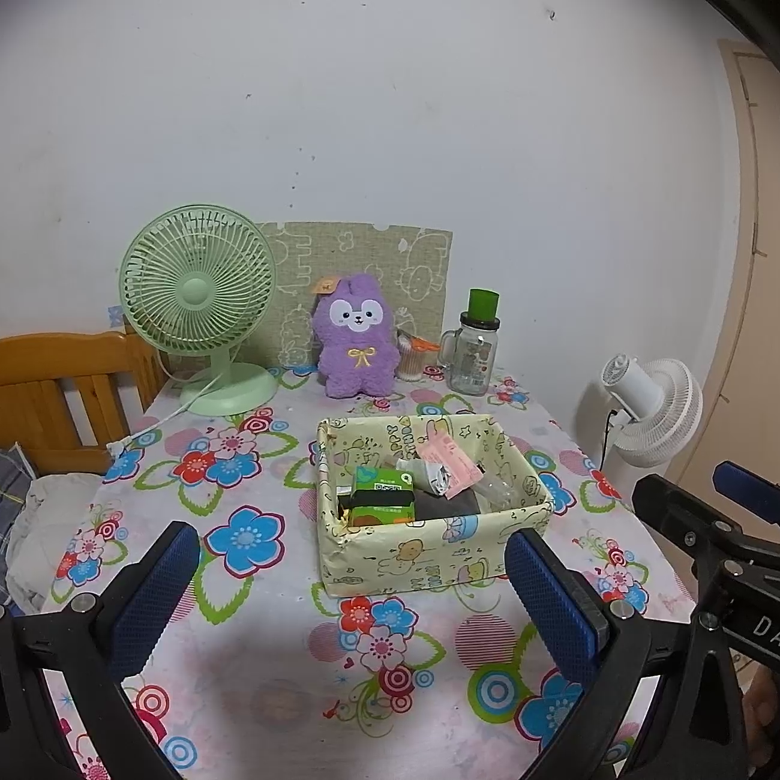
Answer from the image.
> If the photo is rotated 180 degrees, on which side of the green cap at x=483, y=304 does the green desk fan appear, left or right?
right
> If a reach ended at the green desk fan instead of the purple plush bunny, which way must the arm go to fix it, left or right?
right
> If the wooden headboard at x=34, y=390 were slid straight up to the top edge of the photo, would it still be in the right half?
no
